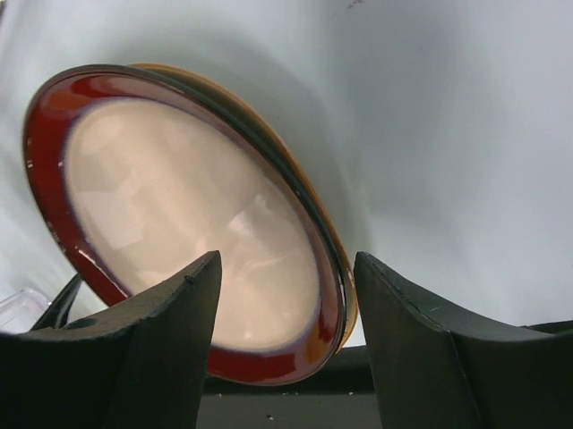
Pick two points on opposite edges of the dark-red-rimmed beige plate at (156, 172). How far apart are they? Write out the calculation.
Physical span ≈ 19.2 cm
Opposite edges: (72, 69), (311, 374)
Span in pixels = sqrt((311 - 72)^2 + (374 - 69)^2) = 387 px
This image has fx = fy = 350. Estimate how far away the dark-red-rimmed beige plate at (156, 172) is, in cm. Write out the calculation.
Depth = focal length * physical span / span in pixels = 350 * 19.2 / 387 = 17.4 cm
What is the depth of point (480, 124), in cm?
13.4
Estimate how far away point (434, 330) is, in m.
0.067
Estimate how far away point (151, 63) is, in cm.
18.1
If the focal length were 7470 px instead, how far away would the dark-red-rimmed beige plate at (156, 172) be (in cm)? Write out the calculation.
Depth = focal length * physical span / span in pixels = 7470 * 19.2 / 387 = 370.6 cm
